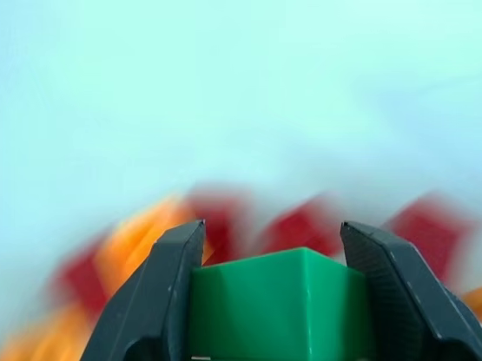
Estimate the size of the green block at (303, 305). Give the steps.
Physical size: about 3.9 cm
Edges: (190, 305), (367, 305)
Apparent size = 367 - 190 = 177 px
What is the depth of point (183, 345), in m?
0.069
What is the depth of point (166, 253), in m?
0.074
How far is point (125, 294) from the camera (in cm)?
6.5
